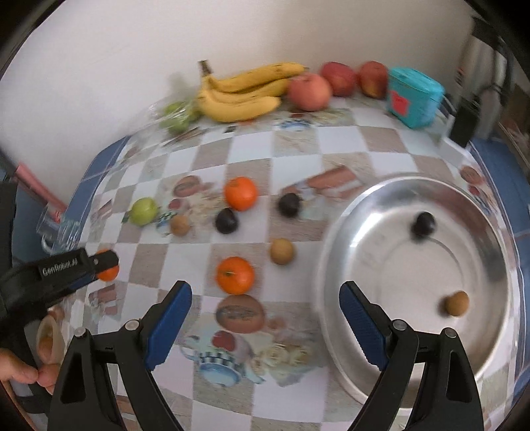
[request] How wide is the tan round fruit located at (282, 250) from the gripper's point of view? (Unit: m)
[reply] About 0.024 meters
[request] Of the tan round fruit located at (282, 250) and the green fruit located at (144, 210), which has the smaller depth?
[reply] The tan round fruit
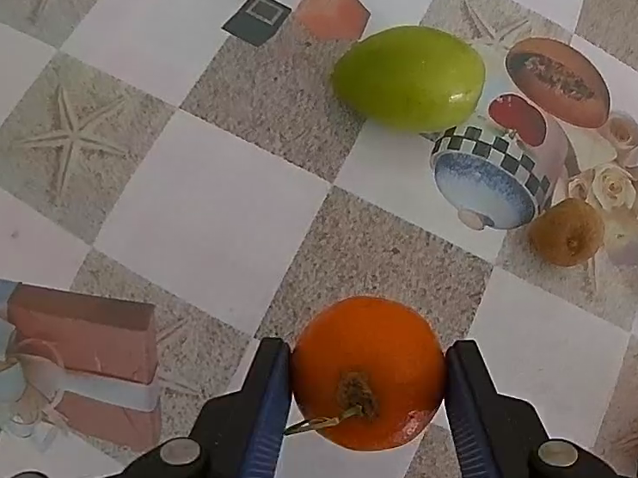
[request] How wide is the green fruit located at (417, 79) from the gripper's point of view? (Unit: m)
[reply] About 0.049 meters
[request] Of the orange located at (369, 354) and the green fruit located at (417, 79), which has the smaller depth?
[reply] The orange
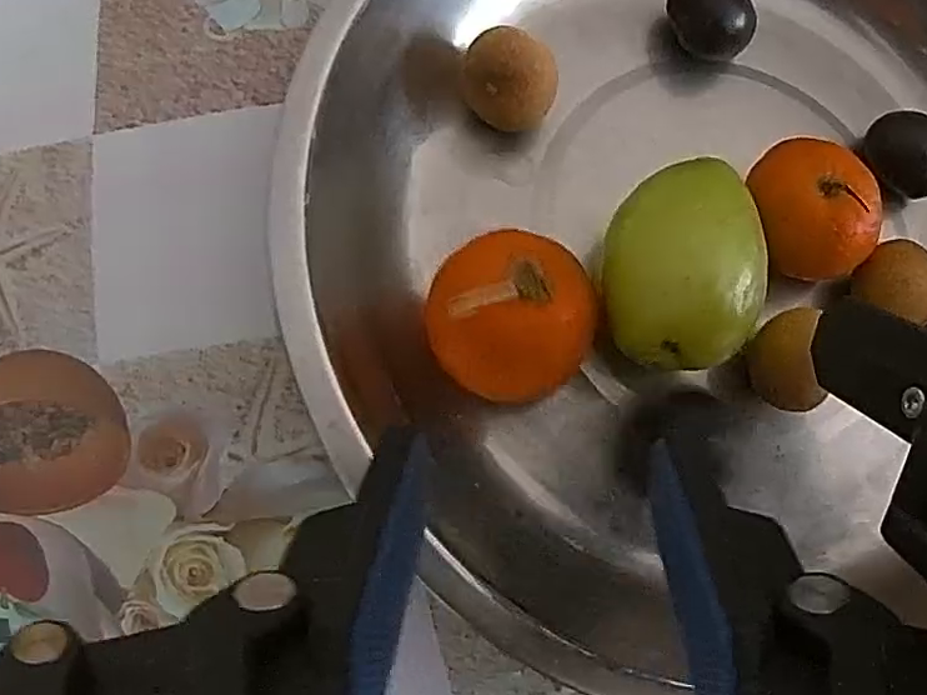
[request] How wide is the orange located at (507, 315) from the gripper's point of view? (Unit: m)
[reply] About 0.036 meters
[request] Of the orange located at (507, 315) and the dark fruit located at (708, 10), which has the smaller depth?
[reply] The orange
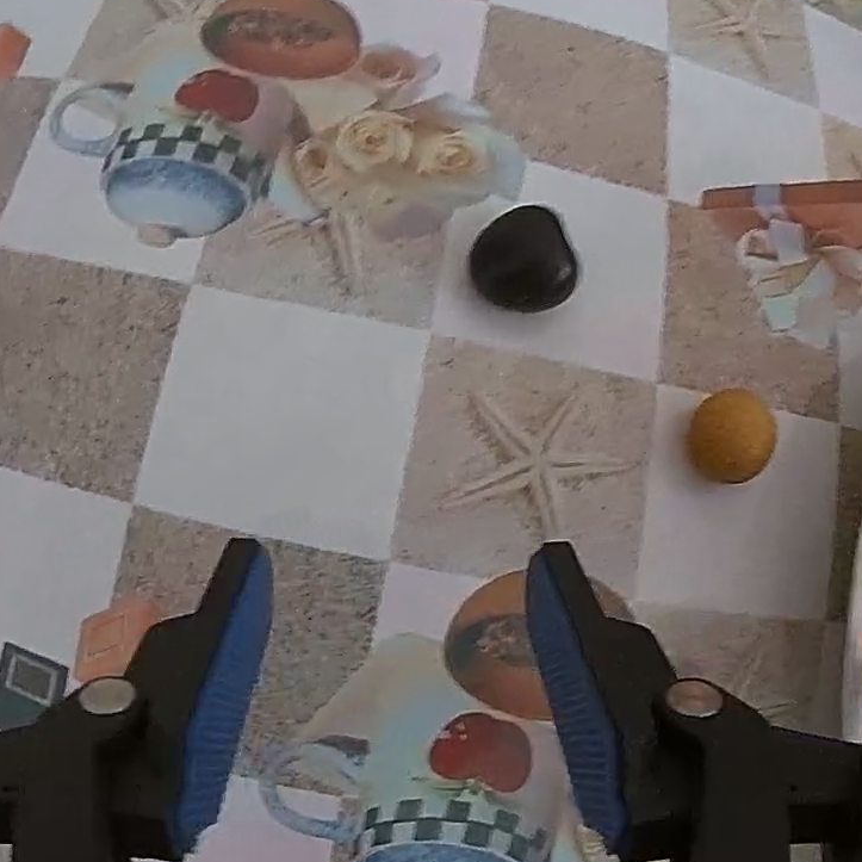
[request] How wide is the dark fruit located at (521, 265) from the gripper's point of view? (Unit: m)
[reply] About 0.027 meters
